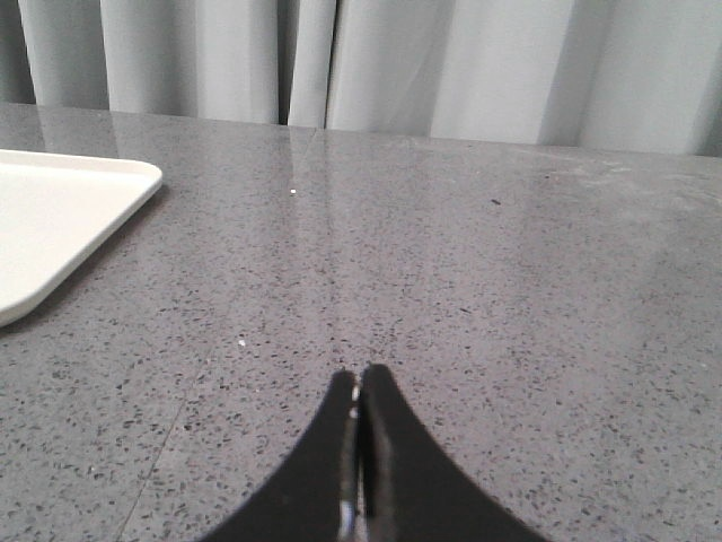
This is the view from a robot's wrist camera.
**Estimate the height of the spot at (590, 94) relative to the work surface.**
Its height is 2.0 inches.

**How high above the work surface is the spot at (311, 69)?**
Its height is 2.4 inches.

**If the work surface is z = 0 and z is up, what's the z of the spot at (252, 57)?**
It's 2.7 inches up.

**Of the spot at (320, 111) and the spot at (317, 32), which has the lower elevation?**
It's the spot at (320, 111).

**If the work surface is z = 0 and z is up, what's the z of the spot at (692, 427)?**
Its height is 0.0 inches.

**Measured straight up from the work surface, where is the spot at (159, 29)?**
Its height is 3.3 inches.

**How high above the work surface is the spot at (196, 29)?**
It's 3.5 inches up.

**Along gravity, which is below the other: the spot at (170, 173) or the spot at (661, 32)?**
The spot at (170, 173) is lower.

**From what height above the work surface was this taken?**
The camera is at 6.3 inches.

